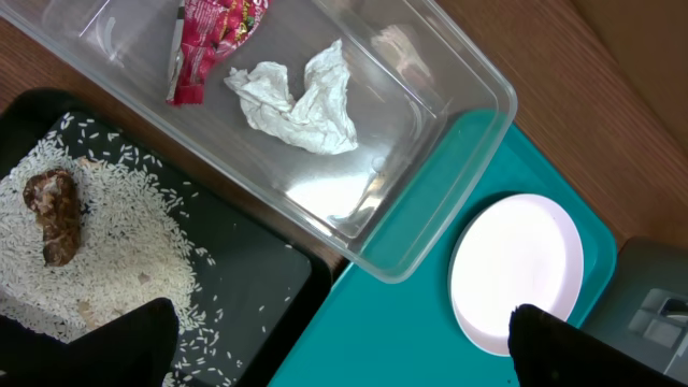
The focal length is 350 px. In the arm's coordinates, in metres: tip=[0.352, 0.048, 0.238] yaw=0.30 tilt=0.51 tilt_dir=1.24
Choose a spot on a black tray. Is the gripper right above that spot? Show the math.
Black tray: pixel (266, 272)
Spot straight below the gripper: (262, 216)
Error right in the image ≈ 0.002 m
Error up in the image ≈ -0.053 m
Image right, in the arm's axes = (cos(yaw), sin(yaw)) = (cos(0.30), sin(0.30)) = (0.955, 0.296)
Image up, in the arm's axes = (-sin(yaw), cos(yaw)) = (-0.296, 0.955)
Move = error right × image right + error up × image up = 0.002 × (0.955, 0.296) + (-0.053) × (-0.296, 0.955) = (0.018, -0.050) m
Goal = tip + move = (0.352, 0.048) + (0.018, -0.050) = (0.370, -0.002) m
Length of the move = √(0.018² + (-0.050)²) = 0.053 m
Lined up (within 0.02 m)? 0.053 ≥ 0.02, so no
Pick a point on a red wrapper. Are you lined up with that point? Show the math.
Red wrapper: pixel (218, 23)
Spot straight below the gripper: (262, 216)
Error right in the image ≈ -0.038 m
Error up in the image ≈ 0.159 m
Image right, in the arm's axes = (cos(yaw), sin(yaw)) = (cos(0.30), sin(0.30)) = (0.955, 0.296)
Image up, in the arm's axes = (-sin(yaw), cos(yaw)) = (-0.296, 0.955)
Move = error right × image right + error up × image up = -0.038 × (0.955, 0.296) + 0.159 × (-0.296, 0.955) = (-0.083, 0.141) m
Goal = tip + move = (0.352, 0.048) + (-0.083, 0.141) = (0.269, 0.189) m
Length of the move = √((-0.083)² + 0.141²) = 0.164 m
Lined up (within 0.02 m)? 0.164 ≥ 0.02, so no
